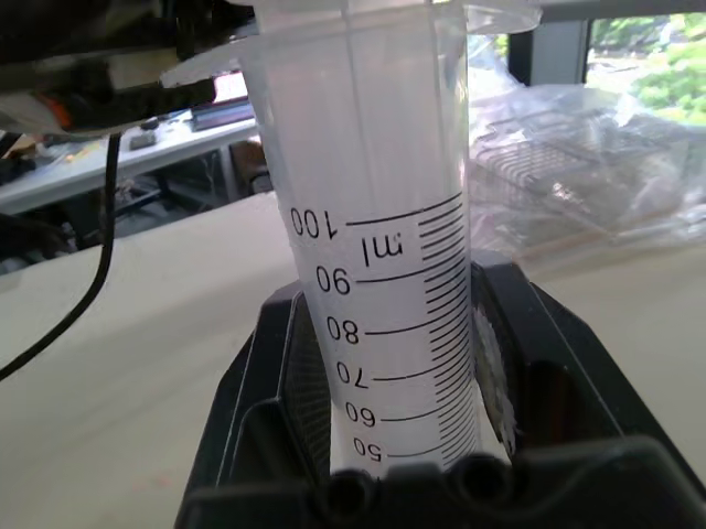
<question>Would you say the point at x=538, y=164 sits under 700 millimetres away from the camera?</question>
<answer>Yes.</answer>
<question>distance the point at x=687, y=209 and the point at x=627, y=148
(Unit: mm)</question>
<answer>About 63 millimetres.</answer>
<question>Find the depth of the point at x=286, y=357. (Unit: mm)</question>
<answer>About 67 millimetres.</answer>
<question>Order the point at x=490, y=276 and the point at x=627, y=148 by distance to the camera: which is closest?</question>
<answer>The point at x=490, y=276.</answer>
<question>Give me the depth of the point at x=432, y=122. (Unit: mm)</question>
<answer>About 65 millimetres.</answer>
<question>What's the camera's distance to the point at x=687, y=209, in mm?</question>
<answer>About 313 millimetres.</answer>
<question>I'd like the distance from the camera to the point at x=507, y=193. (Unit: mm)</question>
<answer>About 367 millimetres.</answer>
